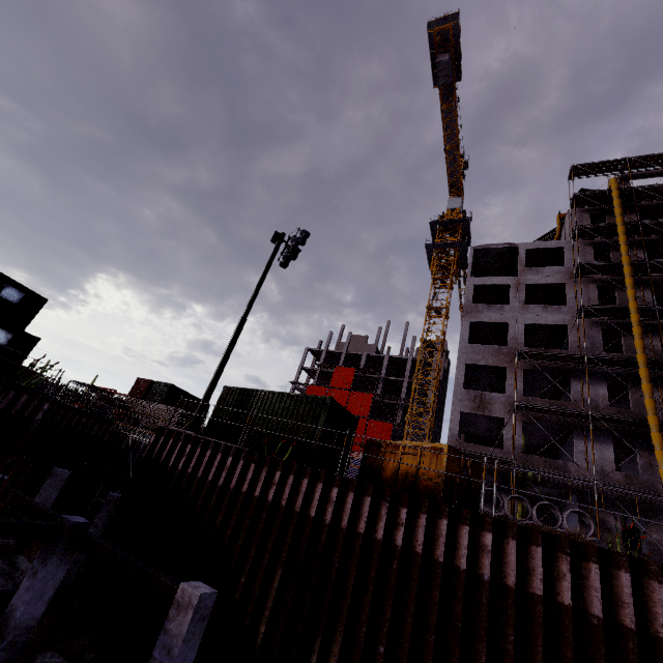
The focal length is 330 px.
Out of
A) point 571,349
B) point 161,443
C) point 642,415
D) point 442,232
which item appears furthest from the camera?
point 442,232

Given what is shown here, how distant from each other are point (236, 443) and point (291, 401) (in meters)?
2.87

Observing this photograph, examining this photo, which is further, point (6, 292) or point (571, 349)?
point (571, 349)

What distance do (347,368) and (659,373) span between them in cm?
3935

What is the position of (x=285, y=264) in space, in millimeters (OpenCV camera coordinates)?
(-2727, -3953, 19609)

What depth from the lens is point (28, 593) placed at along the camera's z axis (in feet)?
28.2

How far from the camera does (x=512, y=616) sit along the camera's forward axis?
22.8 feet

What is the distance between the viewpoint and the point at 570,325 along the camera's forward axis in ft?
82.3

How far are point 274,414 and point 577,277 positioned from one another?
2693 centimetres

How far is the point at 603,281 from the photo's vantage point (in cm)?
2594

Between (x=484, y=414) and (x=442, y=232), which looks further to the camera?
(x=442, y=232)

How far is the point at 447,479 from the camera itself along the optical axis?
9547 mm

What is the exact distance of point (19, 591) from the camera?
344 inches

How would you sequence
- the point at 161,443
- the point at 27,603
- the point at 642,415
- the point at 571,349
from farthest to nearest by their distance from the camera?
the point at 571,349 > the point at 642,415 > the point at 161,443 > the point at 27,603

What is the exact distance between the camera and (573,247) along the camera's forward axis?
2811 cm

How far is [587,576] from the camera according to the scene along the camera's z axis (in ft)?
22.7

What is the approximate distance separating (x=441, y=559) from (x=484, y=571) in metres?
0.91

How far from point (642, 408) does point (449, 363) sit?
4835 centimetres

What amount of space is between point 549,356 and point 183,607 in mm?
25160

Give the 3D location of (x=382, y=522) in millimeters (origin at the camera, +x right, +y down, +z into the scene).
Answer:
(1346, 5018, 8703)

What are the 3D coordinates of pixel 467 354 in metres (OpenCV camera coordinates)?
(11.00, 1.88, 26.77)

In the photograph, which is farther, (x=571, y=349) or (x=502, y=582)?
(x=571, y=349)

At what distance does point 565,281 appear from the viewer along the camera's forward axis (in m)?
27.1
